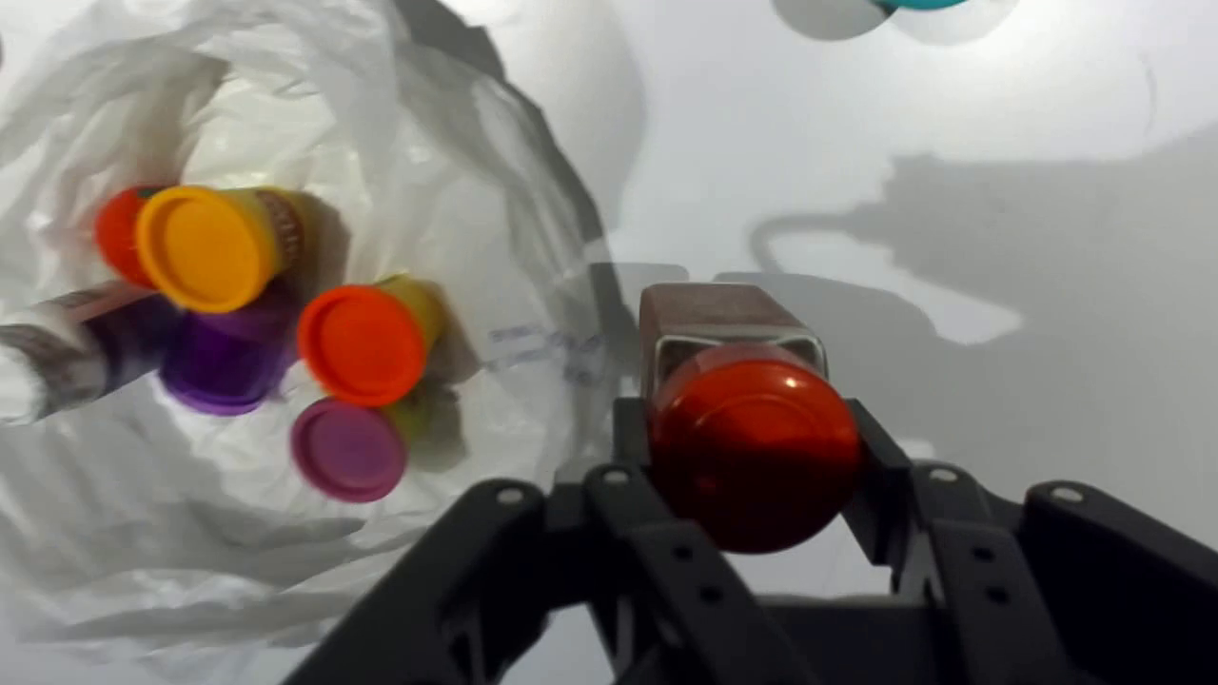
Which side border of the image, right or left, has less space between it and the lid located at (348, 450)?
left
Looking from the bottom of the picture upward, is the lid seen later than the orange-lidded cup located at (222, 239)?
no
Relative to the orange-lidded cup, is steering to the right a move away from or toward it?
away from
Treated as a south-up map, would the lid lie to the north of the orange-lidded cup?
yes
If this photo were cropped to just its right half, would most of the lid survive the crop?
no
